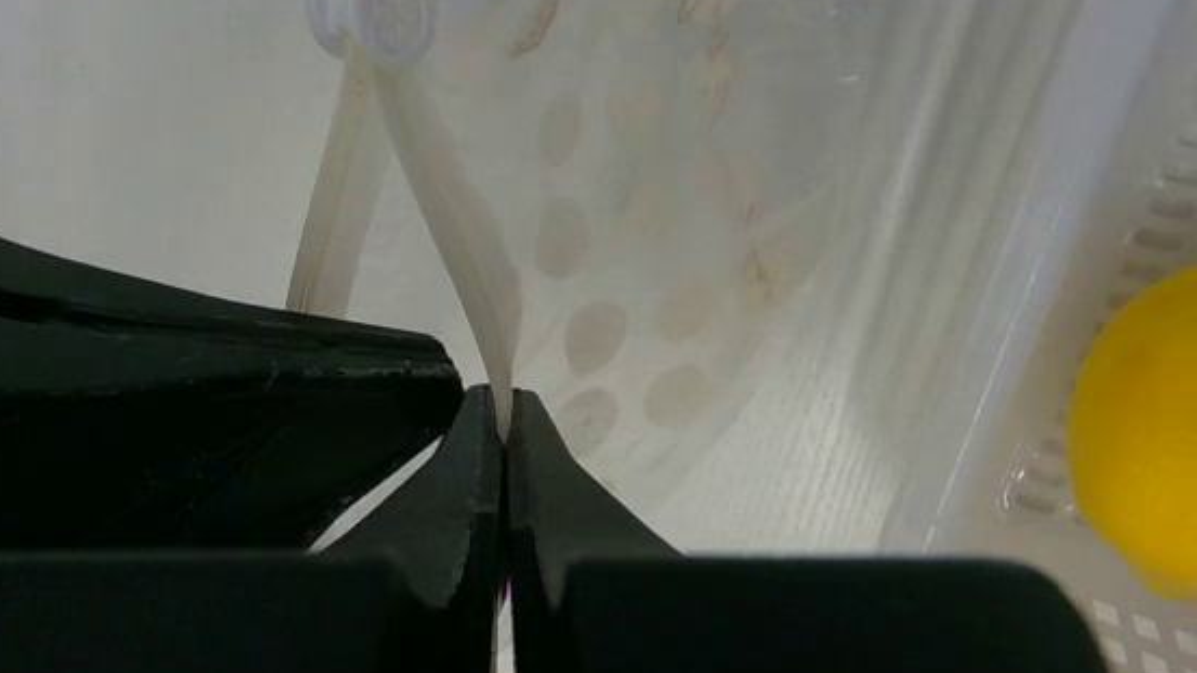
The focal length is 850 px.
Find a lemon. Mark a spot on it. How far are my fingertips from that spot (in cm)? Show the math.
Where the fingertips would meet: pixel (502, 407), depth: about 14.9 cm
Lemon: pixel (1133, 433), depth: about 19.9 cm
Ahead = object depth - fingertip depth = 19.9 - 14.9 = 5.0 cm
Right of the fingertips: about 14.9 cm
Down from the fingertips: about 1.3 cm
Distance = sqrt(ahead^2 + right^2 + down^2) = sqrt(5.0^2 + 14.9^2 + 1.3^2) = 15.8 cm
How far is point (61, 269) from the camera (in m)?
0.12
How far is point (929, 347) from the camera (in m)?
0.26
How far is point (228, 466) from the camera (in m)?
0.12
